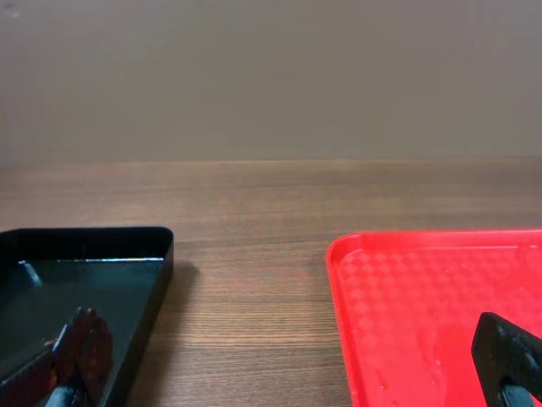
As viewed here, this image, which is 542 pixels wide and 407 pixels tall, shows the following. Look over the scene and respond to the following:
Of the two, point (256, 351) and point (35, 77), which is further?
point (35, 77)

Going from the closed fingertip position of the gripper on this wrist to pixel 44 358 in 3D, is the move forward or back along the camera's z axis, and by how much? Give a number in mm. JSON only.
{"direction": "back", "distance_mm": 21}

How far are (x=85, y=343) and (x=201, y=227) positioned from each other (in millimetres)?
365

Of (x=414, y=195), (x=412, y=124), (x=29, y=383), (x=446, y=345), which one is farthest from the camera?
(x=412, y=124)

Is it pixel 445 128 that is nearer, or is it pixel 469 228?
pixel 469 228

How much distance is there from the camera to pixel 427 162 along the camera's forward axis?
597 millimetres

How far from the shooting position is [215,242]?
423mm

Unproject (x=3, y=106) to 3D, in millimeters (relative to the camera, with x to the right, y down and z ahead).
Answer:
(-413, -150, 588)

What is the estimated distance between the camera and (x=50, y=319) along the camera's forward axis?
327 mm

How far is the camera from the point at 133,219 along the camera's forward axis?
1.546ft

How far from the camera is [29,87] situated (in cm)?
57.2

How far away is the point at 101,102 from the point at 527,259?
614 mm

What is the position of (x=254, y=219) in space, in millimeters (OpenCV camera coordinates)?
(-20, 21, 462)

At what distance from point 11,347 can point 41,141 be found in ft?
1.36

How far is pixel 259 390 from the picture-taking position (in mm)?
262

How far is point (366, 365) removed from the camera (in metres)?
0.27

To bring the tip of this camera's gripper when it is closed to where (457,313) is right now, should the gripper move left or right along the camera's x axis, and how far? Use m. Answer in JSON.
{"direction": "right", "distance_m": 0.160}

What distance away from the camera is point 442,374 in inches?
10.37

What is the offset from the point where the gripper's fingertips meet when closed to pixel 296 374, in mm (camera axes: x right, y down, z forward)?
(15, 94, 177)

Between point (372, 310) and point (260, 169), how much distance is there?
0.33 m

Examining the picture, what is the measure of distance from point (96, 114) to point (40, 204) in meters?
0.17

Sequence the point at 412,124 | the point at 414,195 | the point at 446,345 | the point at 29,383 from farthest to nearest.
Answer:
the point at 412,124 → the point at 414,195 → the point at 446,345 → the point at 29,383

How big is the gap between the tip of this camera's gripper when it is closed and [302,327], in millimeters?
228

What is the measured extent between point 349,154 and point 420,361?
40.0cm

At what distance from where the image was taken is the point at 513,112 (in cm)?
57.3

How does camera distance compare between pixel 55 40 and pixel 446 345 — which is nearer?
pixel 446 345

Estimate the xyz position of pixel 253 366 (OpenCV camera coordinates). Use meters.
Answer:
(-0.013, 0.124, 0.279)
